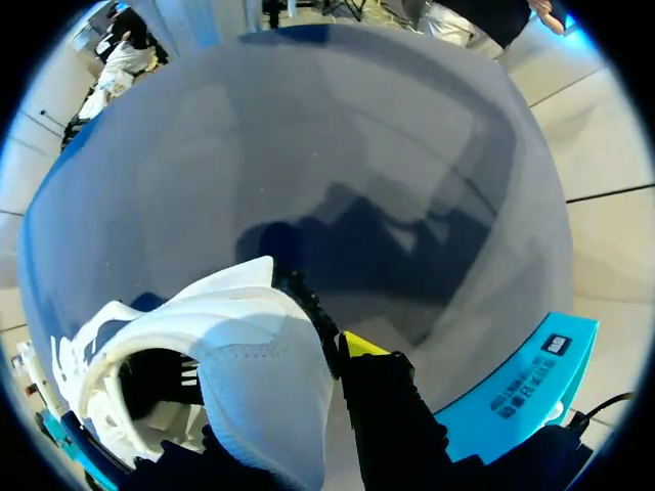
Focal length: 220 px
- How far from the camera would you say the spot at pixel (433, 335) is?
a) 2.9 in
b) 5.9 in
c) 8.4 in
d) 4.2 in
- c)
- How far is it from the spot at pixel (433, 335) over to the spot at pixel (151, 207)?
a) 13.7 in
b) 23.7 in
- a)
- What's the depth of the spot at pixel (353, 218) in this frame?
a) 11.5 in
b) 8.1 in
c) 5.7 in
d) 16.3 in
- b)
- Estimate the camera's range to the spot at pixel (174, 178).
a) 7.2 in
b) 4.5 in
- a)
- How far is the spot at pixel (353, 218) located from the spot at pixel (174, 178)?
a) 35.4 in
b) 7.8 in
c) 3.6 in
d) 16.6 in
- b)
- i need the depth for the spot at pixel (215, 173)
a) 14.2 in
b) 7.5 in
c) 2.0 in
d) 3.9 in
- b)
- the camera and the spot at pixel (306, 179) less than 3.8 in apart?
a) Yes
b) No
- b)
